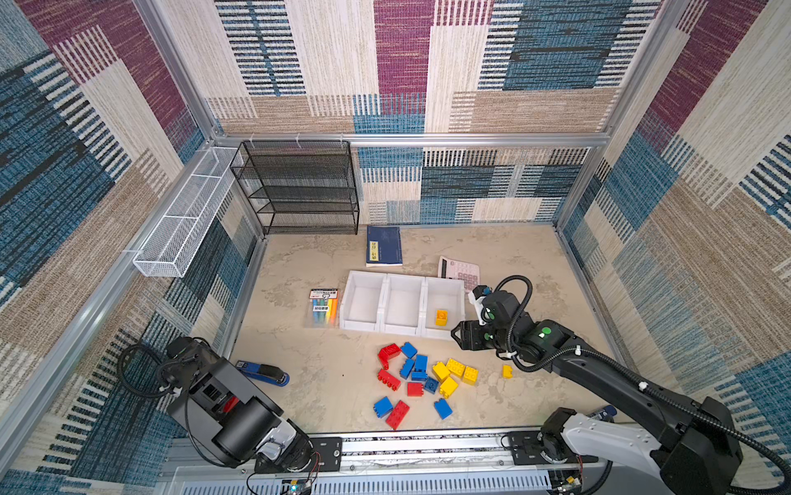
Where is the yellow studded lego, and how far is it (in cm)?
(455, 366), 86.4 cm
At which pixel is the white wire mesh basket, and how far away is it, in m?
(165, 251), 0.712 m
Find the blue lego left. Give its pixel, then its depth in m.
(382, 407), 0.797 m
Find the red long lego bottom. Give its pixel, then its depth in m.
(394, 419), 0.784 m
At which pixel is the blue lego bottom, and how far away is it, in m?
(443, 409), 0.805 m
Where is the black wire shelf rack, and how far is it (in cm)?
(293, 187), 111.3 cm
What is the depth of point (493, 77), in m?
0.839
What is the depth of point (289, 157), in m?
1.026
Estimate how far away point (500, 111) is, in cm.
91.4
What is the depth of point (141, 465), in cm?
68.3
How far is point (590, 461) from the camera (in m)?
0.732
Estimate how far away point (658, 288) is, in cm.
80.2
